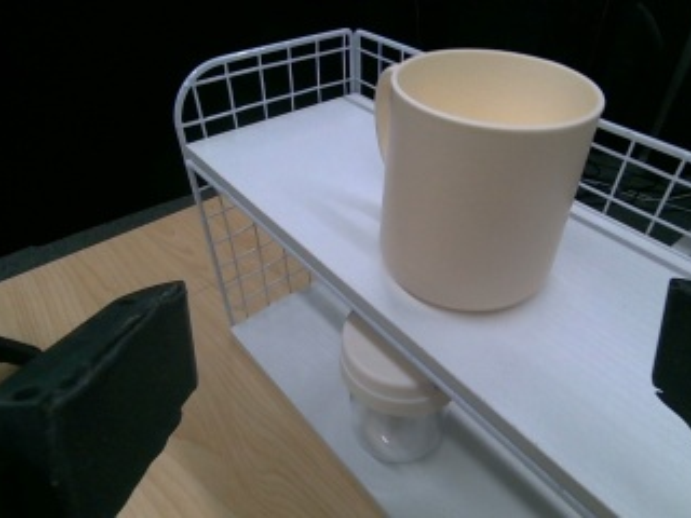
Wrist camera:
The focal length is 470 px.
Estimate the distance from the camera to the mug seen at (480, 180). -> 16.1 centimeters.
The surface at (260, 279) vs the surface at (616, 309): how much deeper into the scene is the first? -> 31.5 centimeters.
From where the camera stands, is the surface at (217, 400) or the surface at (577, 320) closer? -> The surface at (577, 320).
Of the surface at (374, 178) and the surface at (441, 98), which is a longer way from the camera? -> The surface at (374, 178).
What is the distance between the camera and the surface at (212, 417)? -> 39.7 centimeters.
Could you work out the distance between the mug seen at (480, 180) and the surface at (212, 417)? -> 32.5 centimeters.
